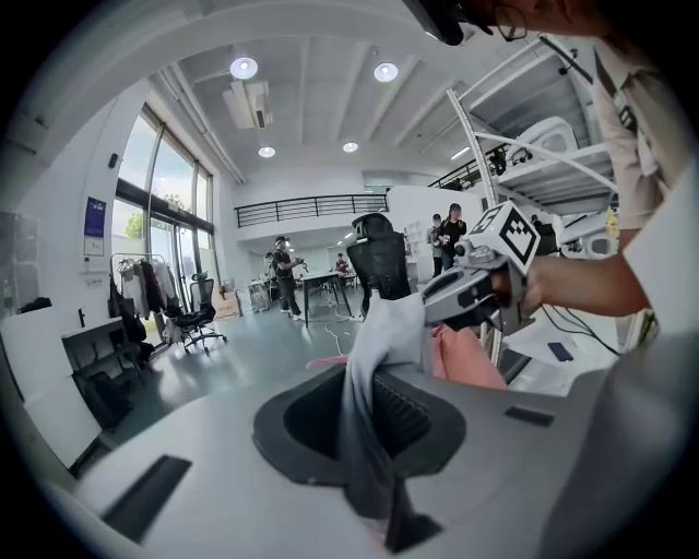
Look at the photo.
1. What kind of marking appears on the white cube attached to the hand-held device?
Black-and-white square fiducial markers
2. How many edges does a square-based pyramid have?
A square-based pyramid has eight edges.
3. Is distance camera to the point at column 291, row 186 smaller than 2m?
No
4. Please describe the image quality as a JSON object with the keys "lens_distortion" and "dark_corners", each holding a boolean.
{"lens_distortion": true, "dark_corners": true}
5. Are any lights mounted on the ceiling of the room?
Yes, there are.
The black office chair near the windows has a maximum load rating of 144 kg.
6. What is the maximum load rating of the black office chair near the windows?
144 kg
